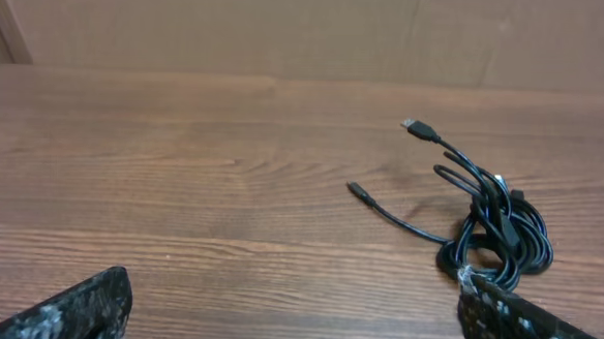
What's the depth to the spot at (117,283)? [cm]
Roughly 8.8 centimetres
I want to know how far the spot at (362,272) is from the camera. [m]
Roughly 0.291 metres
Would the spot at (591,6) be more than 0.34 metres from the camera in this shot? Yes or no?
Yes
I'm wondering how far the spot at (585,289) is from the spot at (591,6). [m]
Roughly 0.483 metres
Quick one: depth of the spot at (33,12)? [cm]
Roughly 55.7 centimetres
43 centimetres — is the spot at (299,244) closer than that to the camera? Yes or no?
Yes
